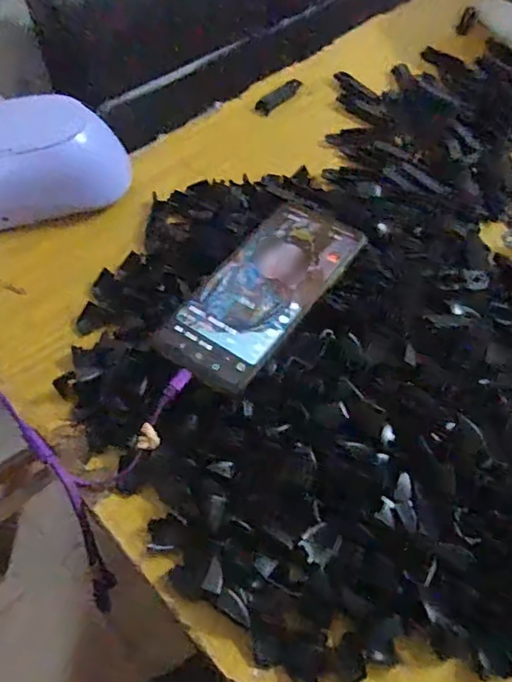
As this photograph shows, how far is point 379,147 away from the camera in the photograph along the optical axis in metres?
0.52

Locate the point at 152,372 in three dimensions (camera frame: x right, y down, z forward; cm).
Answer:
(-7.0, 2.1, 36.2)

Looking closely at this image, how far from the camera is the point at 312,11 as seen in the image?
1025 millimetres

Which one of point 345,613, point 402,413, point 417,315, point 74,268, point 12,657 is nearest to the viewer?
point 345,613

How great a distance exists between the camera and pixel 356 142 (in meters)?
0.52

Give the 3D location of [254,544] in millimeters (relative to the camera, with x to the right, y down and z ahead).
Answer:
(-1, 117, 315)

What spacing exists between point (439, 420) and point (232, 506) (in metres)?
0.14

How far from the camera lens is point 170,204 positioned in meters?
0.47

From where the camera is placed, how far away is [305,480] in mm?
323

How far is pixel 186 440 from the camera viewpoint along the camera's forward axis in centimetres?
34.3

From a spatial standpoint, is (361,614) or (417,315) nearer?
(361,614)

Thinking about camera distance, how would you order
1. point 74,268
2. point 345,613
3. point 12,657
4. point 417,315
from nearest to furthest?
point 345,613, point 417,315, point 74,268, point 12,657

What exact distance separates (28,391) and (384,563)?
255 millimetres

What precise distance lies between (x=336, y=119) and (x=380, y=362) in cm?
31.2

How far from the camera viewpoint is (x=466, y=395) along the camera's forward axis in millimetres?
342

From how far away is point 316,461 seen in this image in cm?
32.7

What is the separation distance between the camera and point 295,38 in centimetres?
104.2

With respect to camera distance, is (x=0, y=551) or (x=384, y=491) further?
(x=0, y=551)

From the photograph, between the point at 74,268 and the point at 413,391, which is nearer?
the point at 413,391

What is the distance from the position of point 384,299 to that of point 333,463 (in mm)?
124

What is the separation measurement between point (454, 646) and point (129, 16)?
95.2 centimetres

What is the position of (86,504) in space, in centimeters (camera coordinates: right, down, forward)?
(-10.4, 10.0, 33.7)
